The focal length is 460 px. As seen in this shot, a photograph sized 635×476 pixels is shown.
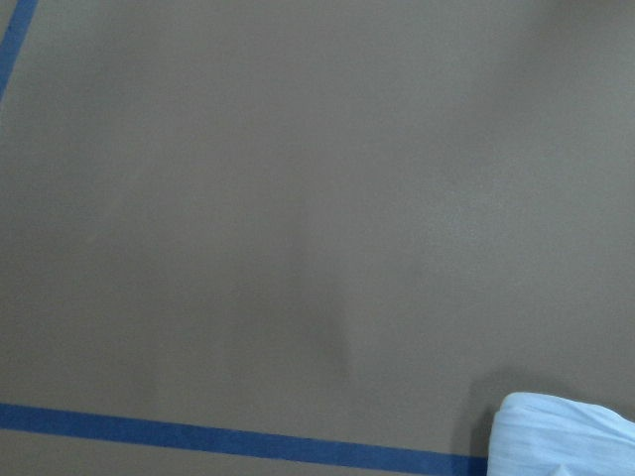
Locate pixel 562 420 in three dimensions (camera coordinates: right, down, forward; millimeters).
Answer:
(110, 82, 208)

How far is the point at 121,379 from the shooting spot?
198 mm

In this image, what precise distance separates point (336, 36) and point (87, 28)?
0.135m

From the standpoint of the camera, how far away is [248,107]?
24.5 centimetres

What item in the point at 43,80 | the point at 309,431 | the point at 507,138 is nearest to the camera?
the point at 309,431

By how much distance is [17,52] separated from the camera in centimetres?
23.6

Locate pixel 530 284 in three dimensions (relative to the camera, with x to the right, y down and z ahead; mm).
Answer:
(110, 22, 239)

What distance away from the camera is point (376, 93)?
0.260m

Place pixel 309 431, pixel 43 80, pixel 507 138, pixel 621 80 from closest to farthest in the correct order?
pixel 309 431, pixel 43 80, pixel 507 138, pixel 621 80

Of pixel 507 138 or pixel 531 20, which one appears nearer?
pixel 507 138

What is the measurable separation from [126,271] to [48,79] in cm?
11.0

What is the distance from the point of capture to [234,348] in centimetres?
20.8

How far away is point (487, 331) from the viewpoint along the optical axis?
0.228 metres

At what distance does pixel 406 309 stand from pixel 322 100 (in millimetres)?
121

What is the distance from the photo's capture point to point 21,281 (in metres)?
0.205

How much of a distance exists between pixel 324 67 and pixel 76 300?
0.175 metres

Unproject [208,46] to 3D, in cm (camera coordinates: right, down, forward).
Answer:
(-6.0, -10.7, 25.2)

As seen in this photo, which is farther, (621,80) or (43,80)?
(621,80)

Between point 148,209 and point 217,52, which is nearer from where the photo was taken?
point 148,209

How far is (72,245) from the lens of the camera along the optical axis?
21.2 cm

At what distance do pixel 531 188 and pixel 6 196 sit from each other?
267mm

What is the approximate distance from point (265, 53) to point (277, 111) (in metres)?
0.037

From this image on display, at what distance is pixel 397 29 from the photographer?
0.901 feet
